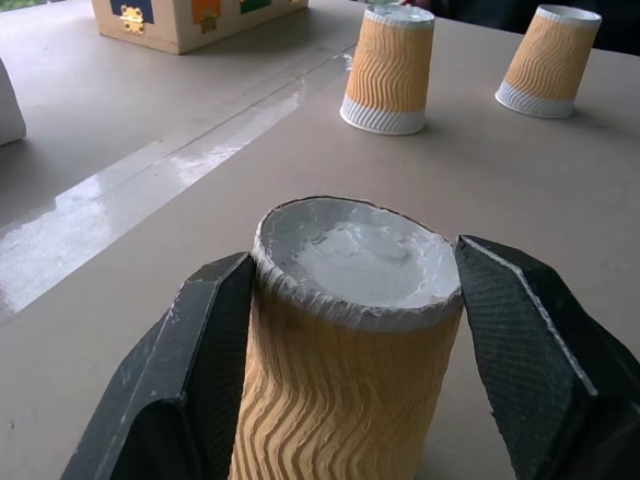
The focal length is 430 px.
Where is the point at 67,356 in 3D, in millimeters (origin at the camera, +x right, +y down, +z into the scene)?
(-103, 48, 172)

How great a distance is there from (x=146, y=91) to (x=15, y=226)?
0.647 ft

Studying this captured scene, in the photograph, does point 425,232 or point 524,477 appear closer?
point 524,477

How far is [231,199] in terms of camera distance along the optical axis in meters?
0.27

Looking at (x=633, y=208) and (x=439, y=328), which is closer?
(x=439, y=328)

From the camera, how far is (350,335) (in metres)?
0.09

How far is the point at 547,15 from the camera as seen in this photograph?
36.3 cm

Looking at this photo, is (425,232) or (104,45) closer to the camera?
(425,232)

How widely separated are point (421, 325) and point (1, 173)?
293 millimetres

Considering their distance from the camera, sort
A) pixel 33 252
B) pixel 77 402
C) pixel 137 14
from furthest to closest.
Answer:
1. pixel 137 14
2. pixel 33 252
3. pixel 77 402

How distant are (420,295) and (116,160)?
261 mm

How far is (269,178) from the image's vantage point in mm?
290

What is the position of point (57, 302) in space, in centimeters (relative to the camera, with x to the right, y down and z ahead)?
(-12.0, 2.9, 19.4)

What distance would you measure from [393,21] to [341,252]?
25.2 centimetres

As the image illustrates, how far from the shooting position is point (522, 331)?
0.07m

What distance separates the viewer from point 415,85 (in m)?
0.34

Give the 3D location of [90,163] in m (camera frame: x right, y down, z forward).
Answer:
(-0.156, -0.052, 0.288)

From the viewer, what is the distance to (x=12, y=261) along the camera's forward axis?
0.21m

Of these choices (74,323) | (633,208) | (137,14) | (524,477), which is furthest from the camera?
(137,14)

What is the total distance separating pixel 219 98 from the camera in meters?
0.38

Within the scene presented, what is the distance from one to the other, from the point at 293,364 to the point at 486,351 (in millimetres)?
41

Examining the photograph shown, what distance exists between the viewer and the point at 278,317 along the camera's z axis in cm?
9.7

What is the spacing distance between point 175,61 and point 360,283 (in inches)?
16.62
